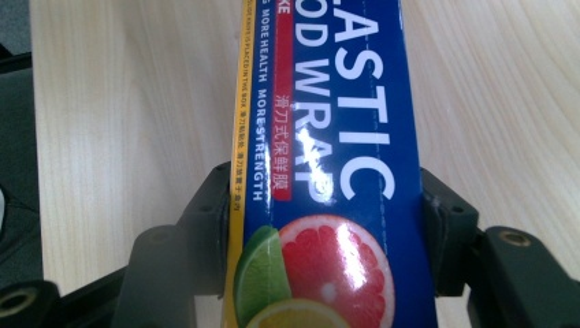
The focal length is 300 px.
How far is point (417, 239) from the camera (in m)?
0.067
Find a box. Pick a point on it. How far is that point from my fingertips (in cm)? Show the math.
Where the fingertips would meet: at (313, 181), depth ≈ 11.2 cm
Box: at (328, 265), depth ≈ 6.2 cm
Forward = object depth - fingertip depth = 6.2 - 11.2 = -5.0 cm
Right of the fingertips ≈ -0.1 cm
Down from the fingertips ≈ 1.5 cm
Total distance = √(forward² + right² + down²) = √((-5.0)² + (-0.1)² + 1.5²) = 5.2 cm
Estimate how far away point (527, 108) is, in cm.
20.5
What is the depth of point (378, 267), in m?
0.063
